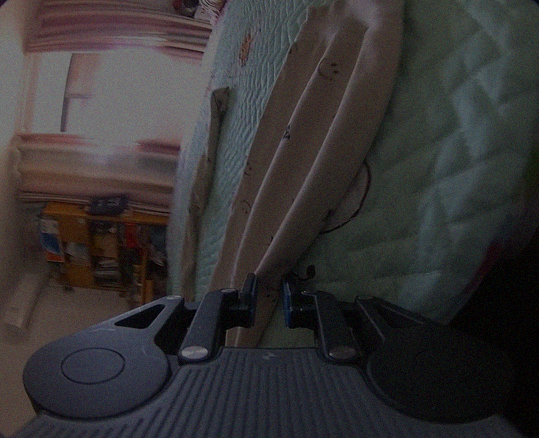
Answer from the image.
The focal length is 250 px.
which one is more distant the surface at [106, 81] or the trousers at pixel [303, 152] the surface at [106, 81]
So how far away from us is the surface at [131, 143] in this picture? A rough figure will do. approximately 2.2 metres
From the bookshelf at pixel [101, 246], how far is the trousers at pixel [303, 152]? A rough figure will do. approximately 2.9 metres
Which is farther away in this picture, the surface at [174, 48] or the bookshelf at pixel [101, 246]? the bookshelf at pixel [101, 246]
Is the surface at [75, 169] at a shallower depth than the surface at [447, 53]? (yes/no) no
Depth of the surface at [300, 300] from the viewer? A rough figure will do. approximately 0.1 metres
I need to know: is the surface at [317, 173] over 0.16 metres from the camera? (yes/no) no
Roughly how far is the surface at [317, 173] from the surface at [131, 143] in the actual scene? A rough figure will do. approximately 2.6 metres
